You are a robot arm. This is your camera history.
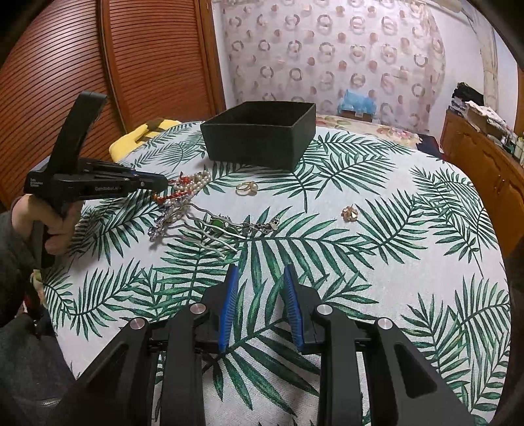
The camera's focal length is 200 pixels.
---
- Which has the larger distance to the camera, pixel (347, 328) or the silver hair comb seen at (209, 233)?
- The silver hair comb seen at (209, 233)
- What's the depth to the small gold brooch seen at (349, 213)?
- About 17.6 cm
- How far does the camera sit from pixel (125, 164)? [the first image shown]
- About 34.5 cm
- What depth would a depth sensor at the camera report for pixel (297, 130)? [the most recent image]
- About 21.2 cm
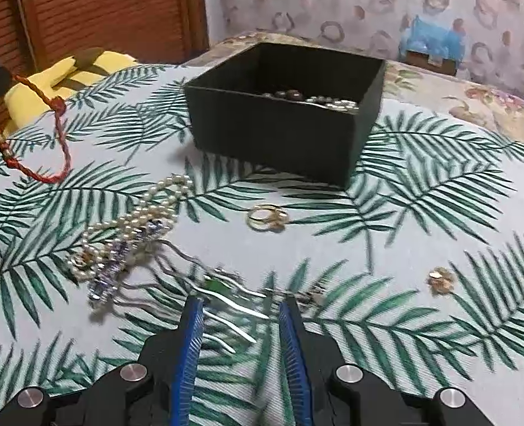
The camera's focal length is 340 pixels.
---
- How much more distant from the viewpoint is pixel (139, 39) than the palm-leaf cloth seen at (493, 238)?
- About 88.7 cm
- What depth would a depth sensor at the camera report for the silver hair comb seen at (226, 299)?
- About 17.2 cm
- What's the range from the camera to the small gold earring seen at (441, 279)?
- About 17.3 cm
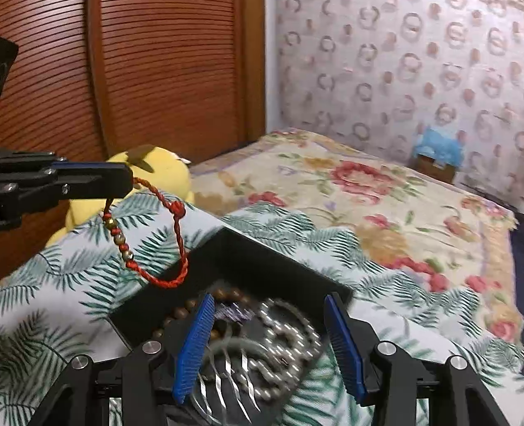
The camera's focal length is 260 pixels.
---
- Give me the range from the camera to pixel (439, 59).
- About 120.1 cm
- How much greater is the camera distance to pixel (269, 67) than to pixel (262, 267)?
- About 176.2 cm
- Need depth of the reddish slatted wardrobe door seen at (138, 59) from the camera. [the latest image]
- About 72.5 cm
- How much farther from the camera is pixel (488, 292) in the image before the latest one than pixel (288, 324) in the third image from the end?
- 4.7 cm
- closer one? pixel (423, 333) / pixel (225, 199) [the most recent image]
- Pixel (423, 333)
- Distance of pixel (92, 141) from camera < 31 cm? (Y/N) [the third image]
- N
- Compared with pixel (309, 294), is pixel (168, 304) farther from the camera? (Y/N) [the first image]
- Y
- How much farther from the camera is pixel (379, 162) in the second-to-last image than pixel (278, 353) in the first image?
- 15.1 cm
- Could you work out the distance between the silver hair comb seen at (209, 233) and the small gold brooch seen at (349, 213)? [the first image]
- About 13.0 cm
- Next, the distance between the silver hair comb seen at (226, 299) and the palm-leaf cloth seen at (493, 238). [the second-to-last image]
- About 17.7 cm
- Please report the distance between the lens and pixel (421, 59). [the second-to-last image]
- About 159.2 cm
